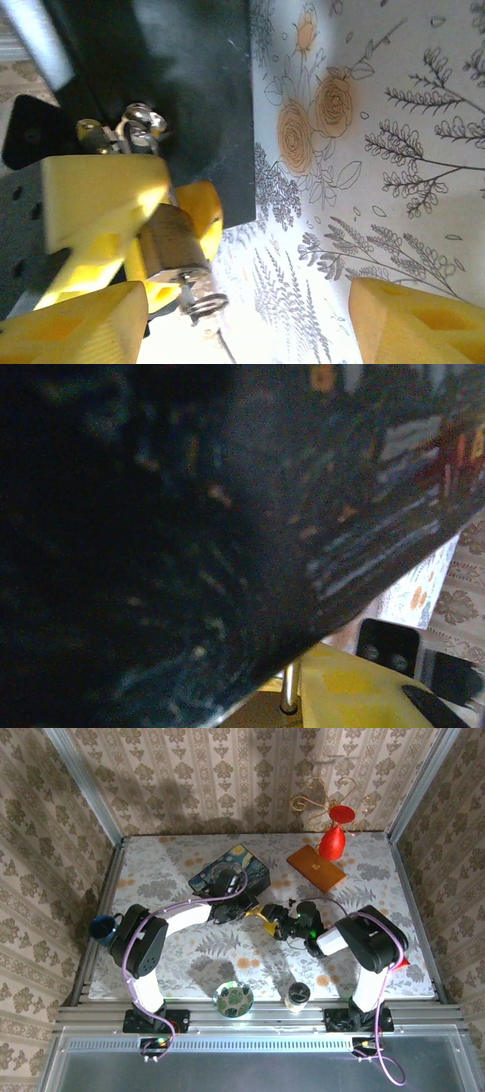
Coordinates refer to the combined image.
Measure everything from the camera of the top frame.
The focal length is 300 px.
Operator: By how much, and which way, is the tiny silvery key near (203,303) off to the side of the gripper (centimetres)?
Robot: left 1.5 cm
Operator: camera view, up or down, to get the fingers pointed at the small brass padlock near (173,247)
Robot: up
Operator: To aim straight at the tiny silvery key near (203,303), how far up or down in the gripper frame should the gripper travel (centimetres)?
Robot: down 0.6 cm
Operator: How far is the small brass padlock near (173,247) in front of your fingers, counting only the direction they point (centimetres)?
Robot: 1.0 cm
